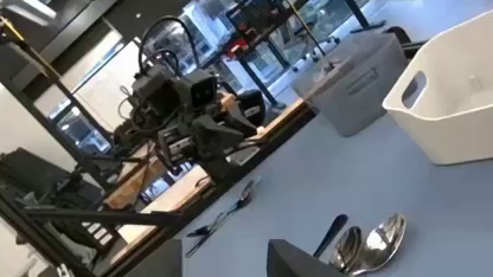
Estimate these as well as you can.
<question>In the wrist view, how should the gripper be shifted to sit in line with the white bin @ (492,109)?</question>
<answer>right: 219 mm / up: 13 mm</answer>
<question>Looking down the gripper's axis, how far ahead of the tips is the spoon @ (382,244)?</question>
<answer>200 mm</answer>
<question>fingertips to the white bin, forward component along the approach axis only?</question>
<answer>209 mm</answer>
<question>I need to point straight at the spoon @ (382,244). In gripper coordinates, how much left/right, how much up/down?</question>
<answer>right: 146 mm / down: 100 mm</answer>
